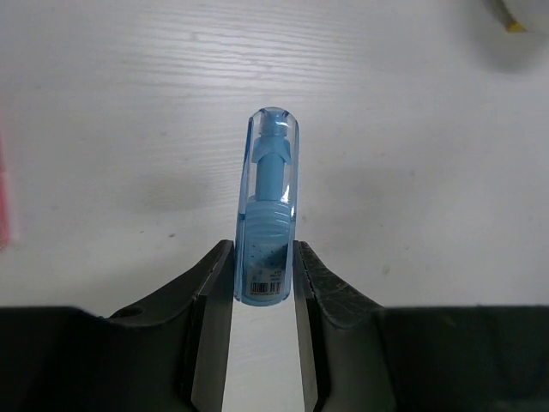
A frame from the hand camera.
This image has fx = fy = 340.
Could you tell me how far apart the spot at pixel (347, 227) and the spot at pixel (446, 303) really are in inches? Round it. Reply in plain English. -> 6 inches
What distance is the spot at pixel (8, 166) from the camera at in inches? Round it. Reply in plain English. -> Around 7 inches.
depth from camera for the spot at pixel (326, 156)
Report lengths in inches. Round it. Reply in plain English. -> That's 10 inches.
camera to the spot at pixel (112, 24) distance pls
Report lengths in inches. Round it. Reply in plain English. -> Depth: 7 inches.
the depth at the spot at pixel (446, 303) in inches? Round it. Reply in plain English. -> Around 12 inches.
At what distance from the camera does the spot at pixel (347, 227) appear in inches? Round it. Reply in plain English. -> 10 inches.
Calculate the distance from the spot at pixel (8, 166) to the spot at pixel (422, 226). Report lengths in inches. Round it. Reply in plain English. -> 12 inches or so.
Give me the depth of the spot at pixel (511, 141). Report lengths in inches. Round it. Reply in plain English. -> The spot at pixel (511, 141) sits about 13 inches away.
